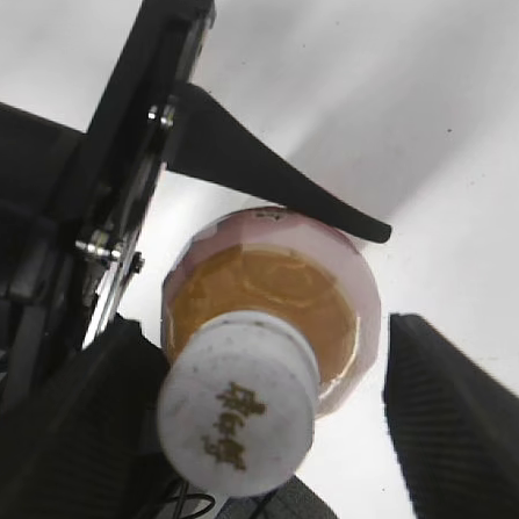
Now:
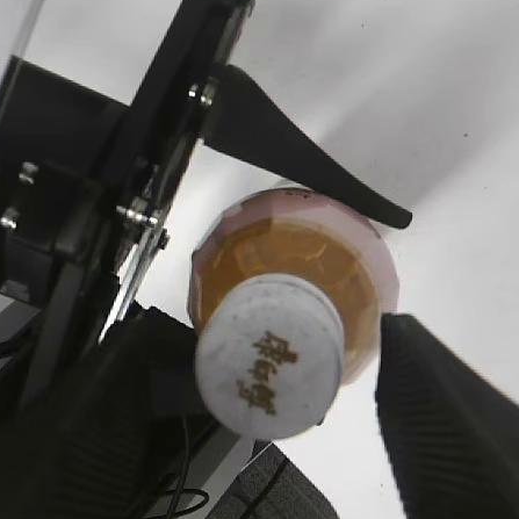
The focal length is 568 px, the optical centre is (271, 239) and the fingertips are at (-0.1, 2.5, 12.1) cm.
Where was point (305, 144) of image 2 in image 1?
[274, 162]
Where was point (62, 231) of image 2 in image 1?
[16, 274]
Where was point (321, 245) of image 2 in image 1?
[294, 271]
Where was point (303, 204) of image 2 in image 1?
[275, 227]
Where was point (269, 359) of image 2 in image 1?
[235, 412]
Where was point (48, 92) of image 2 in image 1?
out of view
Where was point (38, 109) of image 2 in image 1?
out of view
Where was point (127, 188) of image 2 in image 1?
[87, 220]
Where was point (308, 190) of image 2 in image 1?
[281, 209]
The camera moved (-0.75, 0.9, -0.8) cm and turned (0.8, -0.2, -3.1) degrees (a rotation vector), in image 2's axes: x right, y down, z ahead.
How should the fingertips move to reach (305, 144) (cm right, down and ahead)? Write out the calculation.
In image 1: (274, 162)
Lens distortion: small
Without the rotation = (274, 162) rotated by (-0.8, 0.2, 3.1) degrees = (280, 170)
Parallax in y = 170 - 144 = 26 px
Pixels from centre = 170 - 239 = -69 px
Depth = (focal length * move down - pixels from centre * move ahead) / parallax = (568 * 0.9 - (-69) * (-0.8)) / 26 = (511.2 - 55.2) / 26 = 456 / 26 = 17.5 cm
Right of the camera = (x - centre x) * depth / focal length = (305 - 271) * 17.5 / 568 = 1.0 cm
Down from the camera = (y - centre y) * depth / focal length = (144 - 239) * 17.5 / 568 = -2.9 cm
From the fingertips = (right, down, depth) - fingertips = (1.0, -2.9, 17.5) - (-0.1, 2.5, 12.1) = (1.1, -5.4, 5.4) cm
Would closing now pinch that exact spot? no
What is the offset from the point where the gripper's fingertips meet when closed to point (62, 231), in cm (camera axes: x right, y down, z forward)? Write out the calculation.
In image 1: (16, 274)
Lens distortion: small
Without the rotation = (16, 274) rotated by (-0.8, 0.2, 3.1) degrees = (16, 268)
Parallax in x = 16 - 62 = -46 px
Pixels from centre = 16 - 271 = -255 px
Depth = (focal length * move right - pixels from centre * move ahead) / parallax = (568 * (-0.75) - (-255) * (-0.8)) / (-46) = (-426 - 204) / (-46) = -630 / (-46) = 13.7 cm
Right of the camera = (x - centre x) * depth / focal length = (62 - 271) * 13.7 / 568 = -5.0 cm
Down from the camera = (y - centre y) * depth / focal length = (231 - 239) * 13.7 / 568 = -0.2 cm
From the fingertips = (right, down, depth) - fingertips = (-5.0, -0.2, 13.7) - (-0.1, 2.5, 12.1) = (-4.9, -2.7, 1.6) cm
Would closing now pinch that exact spot? no
